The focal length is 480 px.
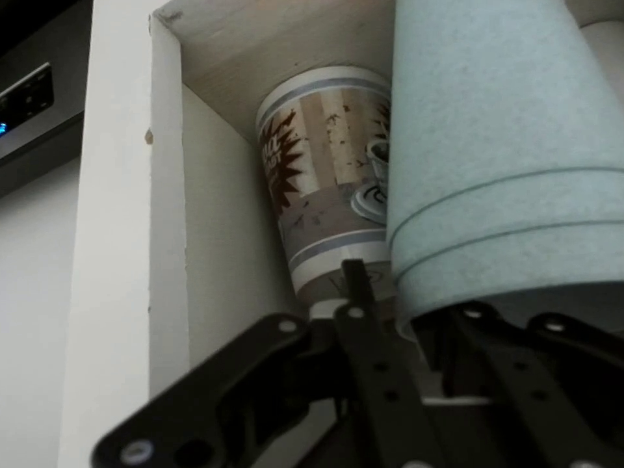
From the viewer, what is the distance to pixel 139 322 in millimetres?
157

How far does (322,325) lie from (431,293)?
3.4 cm

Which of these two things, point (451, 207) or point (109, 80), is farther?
point (109, 80)

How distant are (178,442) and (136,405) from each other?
7.2 cm

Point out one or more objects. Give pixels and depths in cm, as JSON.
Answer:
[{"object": "printed cup", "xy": [331, 155], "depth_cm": 24.4}]

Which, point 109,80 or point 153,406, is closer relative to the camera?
point 153,406

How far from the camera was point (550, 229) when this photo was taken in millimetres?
124

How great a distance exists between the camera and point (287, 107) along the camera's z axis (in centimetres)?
26.1

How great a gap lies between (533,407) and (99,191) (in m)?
0.17

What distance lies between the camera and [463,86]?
157mm

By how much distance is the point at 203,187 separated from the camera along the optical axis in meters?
0.24

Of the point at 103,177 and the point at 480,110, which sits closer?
the point at 480,110

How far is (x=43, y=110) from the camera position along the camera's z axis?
641 mm

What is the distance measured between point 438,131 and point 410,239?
37 mm

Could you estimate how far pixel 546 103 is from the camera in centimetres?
14.2

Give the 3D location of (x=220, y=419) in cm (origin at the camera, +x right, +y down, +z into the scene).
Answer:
(-1.8, 3.6, 9.1)

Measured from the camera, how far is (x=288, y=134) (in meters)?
0.26

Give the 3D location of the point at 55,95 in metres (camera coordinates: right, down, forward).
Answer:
(-0.345, -0.186, 0.634)
